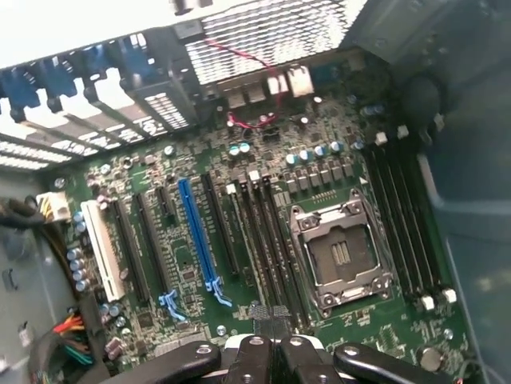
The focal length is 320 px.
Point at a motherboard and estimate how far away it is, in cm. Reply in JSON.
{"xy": [215, 231], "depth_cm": 27.4}
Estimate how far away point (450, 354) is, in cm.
28.6
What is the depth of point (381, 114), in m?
0.29
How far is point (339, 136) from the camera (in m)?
0.29
